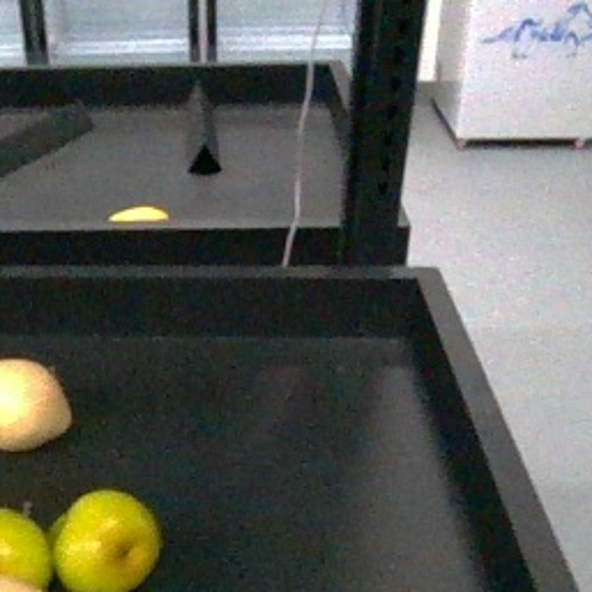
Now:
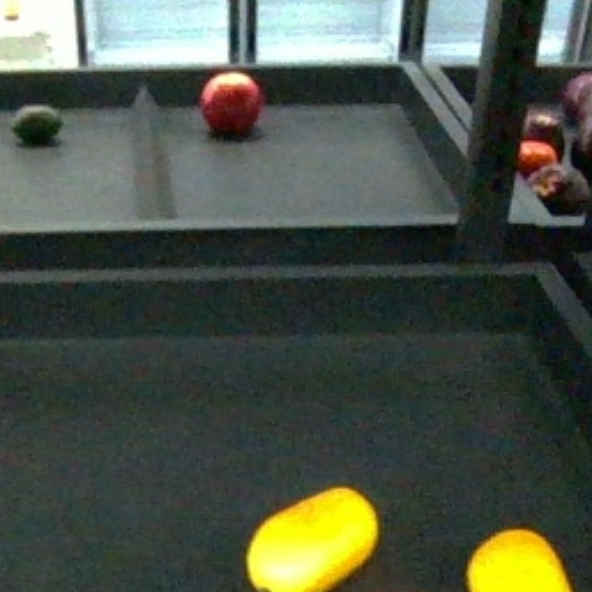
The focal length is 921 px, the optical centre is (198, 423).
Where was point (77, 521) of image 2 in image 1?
hidden
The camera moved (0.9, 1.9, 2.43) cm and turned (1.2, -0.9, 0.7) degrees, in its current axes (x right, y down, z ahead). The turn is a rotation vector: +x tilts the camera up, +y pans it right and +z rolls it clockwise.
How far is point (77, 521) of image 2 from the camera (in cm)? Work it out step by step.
Same point in image 1: hidden, so can't triangulate
Estimated depth ≈ 73.9 cm
